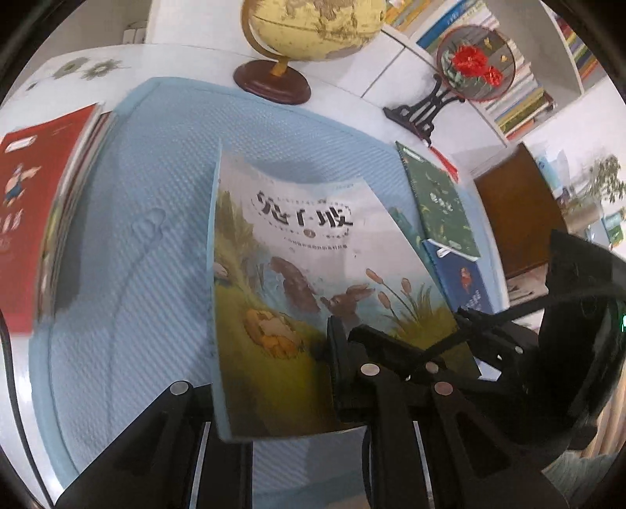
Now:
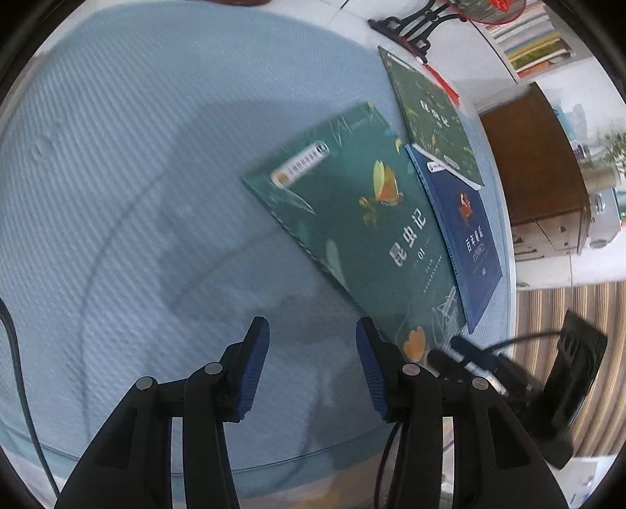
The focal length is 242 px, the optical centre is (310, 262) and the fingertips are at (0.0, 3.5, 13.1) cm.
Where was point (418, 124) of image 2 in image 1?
[430, 219]
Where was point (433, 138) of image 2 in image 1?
[441, 228]
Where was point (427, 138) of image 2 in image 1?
[437, 229]
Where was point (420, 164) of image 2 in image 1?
[433, 254]
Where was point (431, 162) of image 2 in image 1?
[440, 249]
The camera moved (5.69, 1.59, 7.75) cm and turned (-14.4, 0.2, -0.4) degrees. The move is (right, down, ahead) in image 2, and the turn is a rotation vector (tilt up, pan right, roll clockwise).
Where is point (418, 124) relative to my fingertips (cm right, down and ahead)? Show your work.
In image 1: (430, 219)
Lens distortion: too large to triangulate
Depth by eye: about 23.1 cm
Right of the camera: about 12.9 cm
Down from the camera: about -16.2 cm
Offset = (right, down, depth) - fingertips = (12.9, -16.2, 23.1) - (0.0, 3.5, 13.1) = (12.9, -19.7, 10.0) cm
Is that point where the fingertips would close? no
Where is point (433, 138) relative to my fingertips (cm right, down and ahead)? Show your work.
In image 1: (441, 228)
Lens distortion: too large to triangulate
Depth by eye: about 24.1 cm
Right of the camera: about 15.3 cm
Down from the camera: about -15.2 cm
Offset = (right, down, depth) - fingertips = (15.3, -15.2, 24.1) - (0.0, 3.5, 13.1) = (15.3, -18.7, 11.0) cm
Is that point where the fingertips would close? no
